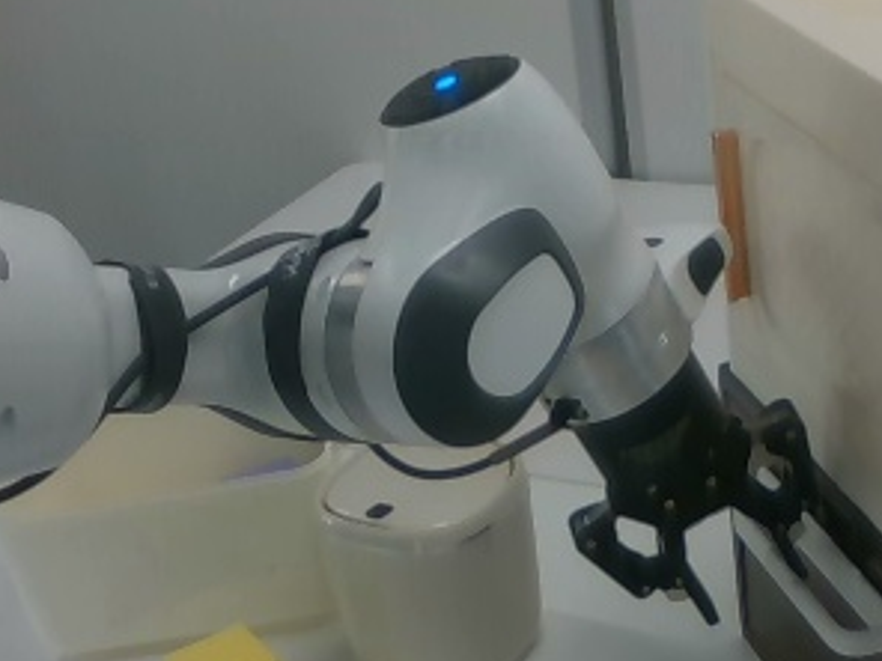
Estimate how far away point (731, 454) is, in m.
0.955
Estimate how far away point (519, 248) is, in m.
0.789
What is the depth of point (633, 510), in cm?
96.6
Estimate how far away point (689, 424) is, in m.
0.913
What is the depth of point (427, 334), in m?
0.769
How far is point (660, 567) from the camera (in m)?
1.005
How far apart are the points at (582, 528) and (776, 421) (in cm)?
11.8
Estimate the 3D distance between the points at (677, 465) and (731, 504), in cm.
5.9
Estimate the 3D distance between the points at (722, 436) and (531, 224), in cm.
19.6
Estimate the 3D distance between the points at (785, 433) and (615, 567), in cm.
11.8
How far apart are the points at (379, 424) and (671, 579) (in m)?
0.251
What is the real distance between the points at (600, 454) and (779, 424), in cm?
10.2
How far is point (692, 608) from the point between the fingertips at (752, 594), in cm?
3.7
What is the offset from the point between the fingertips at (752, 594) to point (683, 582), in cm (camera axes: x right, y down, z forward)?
-4.1, -0.7, -3.1
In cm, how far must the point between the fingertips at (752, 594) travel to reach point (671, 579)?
5.9
